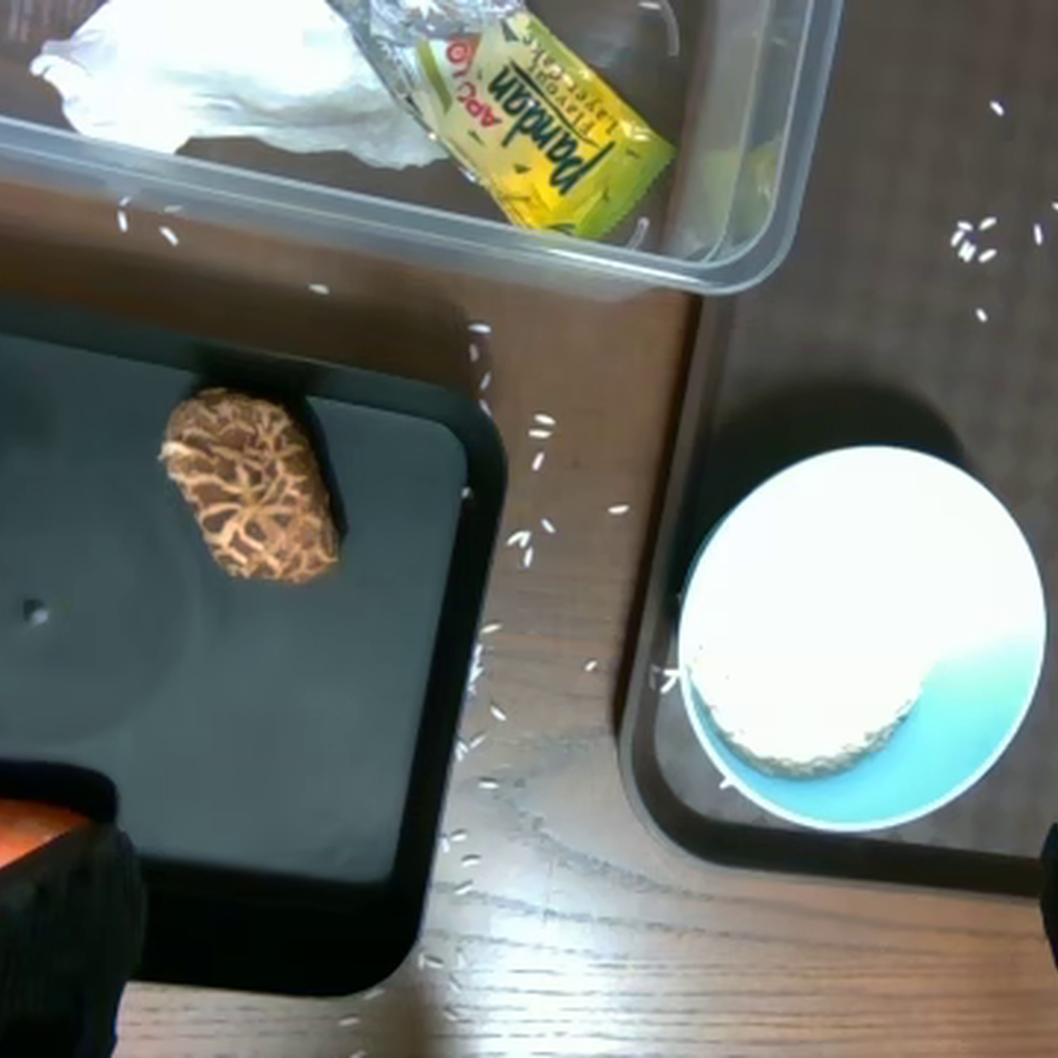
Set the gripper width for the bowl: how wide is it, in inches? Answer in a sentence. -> It's about 5 inches across.
